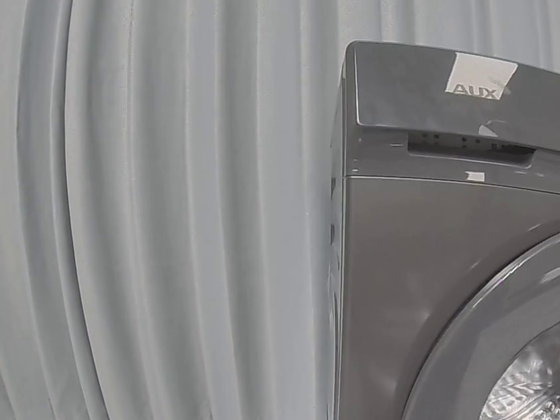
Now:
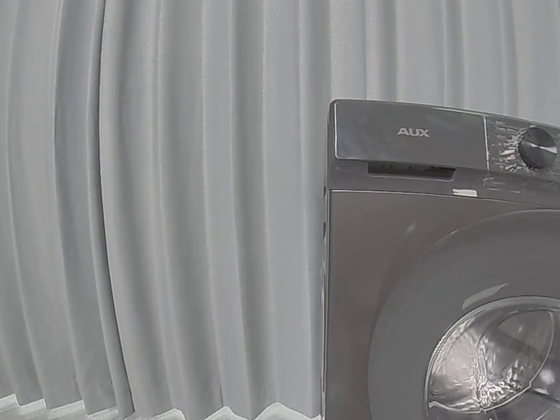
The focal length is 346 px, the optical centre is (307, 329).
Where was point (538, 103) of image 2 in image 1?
out of view
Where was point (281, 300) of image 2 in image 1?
[280, 316]
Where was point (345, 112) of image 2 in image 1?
[369, 59]
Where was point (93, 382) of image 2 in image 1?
[68, 405]
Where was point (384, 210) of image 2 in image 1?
[430, 209]
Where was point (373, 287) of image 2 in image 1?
[409, 324]
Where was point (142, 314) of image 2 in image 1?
[119, 331]
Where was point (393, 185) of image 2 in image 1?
[444, 171]
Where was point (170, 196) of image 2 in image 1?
[147, 193]
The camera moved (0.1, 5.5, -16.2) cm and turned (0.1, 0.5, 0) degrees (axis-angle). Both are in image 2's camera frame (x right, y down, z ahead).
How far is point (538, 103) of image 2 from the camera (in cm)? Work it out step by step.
In image 1: out of view, so can't triangulate
Depth by eye: about 83.5 cm
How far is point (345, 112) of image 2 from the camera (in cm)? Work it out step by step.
In image 1: (369, 59)
Lens distortion: too large to triangulate
Depth by eye: about 40.5 cm
